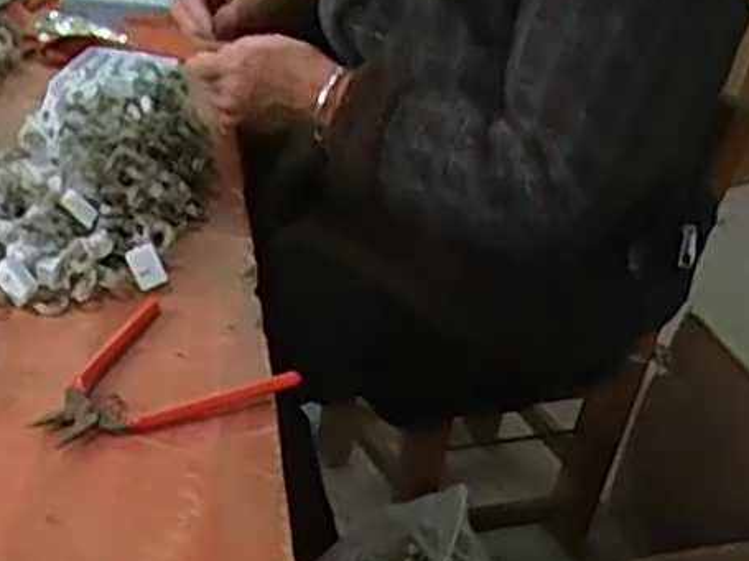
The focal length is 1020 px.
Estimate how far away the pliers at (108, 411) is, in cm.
58.8
